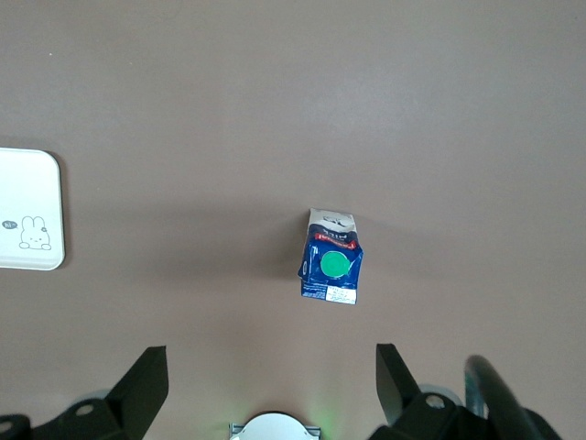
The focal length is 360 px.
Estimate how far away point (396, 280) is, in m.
0.649
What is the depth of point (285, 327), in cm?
67.4
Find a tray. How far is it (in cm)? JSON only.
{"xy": [28, 210], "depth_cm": 63.9}
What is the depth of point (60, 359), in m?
0.704
